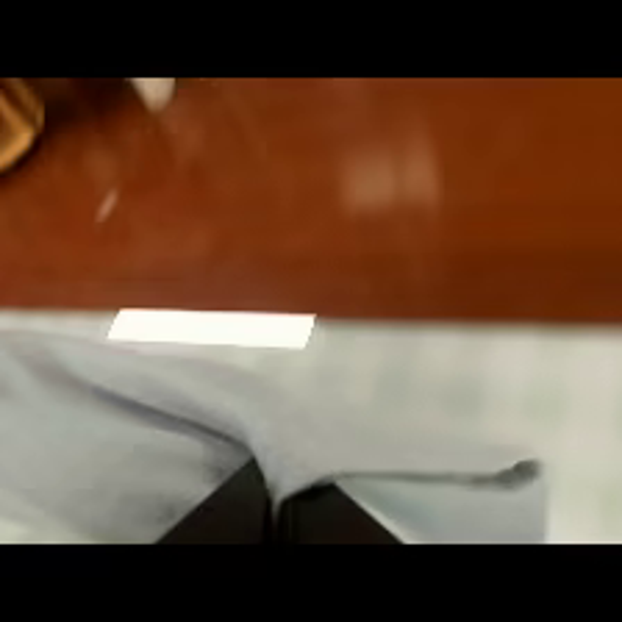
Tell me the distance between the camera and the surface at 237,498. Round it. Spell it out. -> Fifteen centimetres
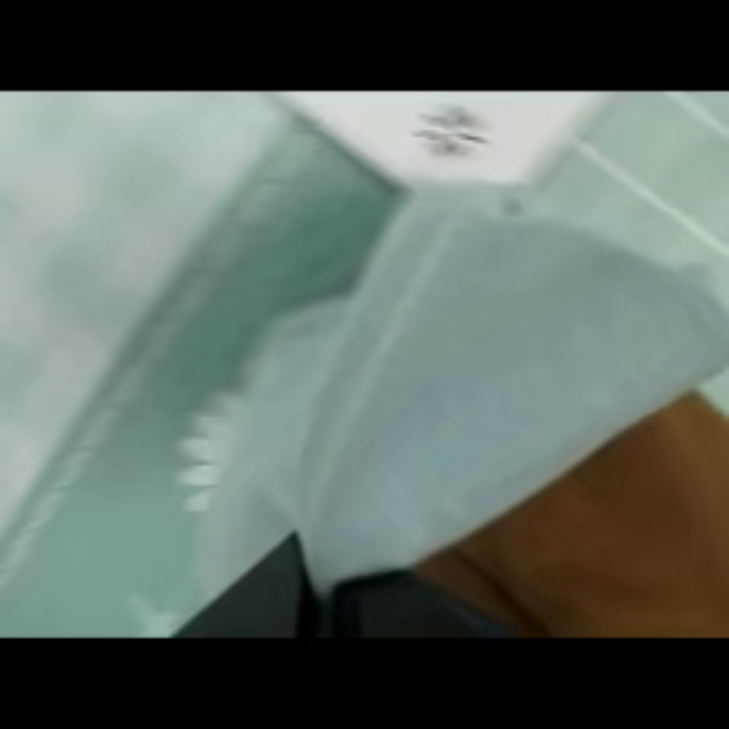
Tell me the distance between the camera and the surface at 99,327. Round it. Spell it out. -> Fifty-four centimetres
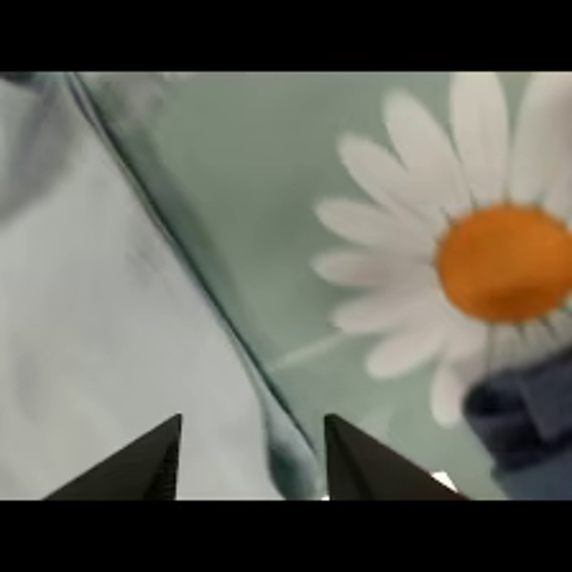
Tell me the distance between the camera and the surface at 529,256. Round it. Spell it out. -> Seventeen centimetres
